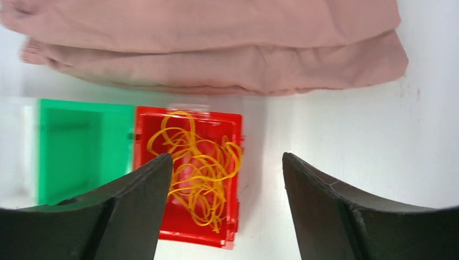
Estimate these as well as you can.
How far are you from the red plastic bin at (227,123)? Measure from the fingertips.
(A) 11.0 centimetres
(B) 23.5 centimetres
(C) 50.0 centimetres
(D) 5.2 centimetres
(A) 11.0 centimetres
